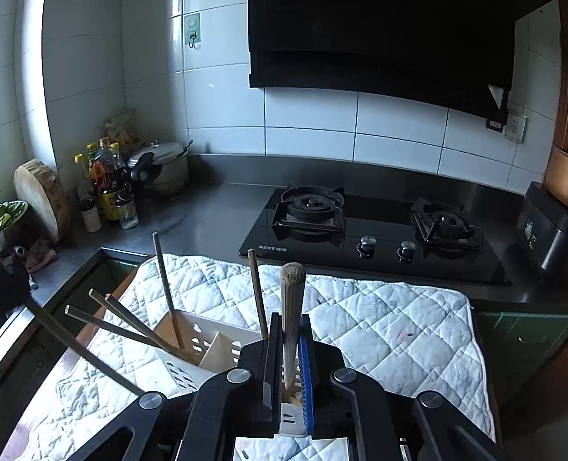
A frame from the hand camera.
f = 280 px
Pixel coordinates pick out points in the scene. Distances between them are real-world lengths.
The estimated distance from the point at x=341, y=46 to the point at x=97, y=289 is 106.0 cm.
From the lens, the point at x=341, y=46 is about 72.2 cm away.
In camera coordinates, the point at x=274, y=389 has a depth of 7.7 cm.
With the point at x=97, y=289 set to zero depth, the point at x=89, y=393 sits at -39.7 cm.
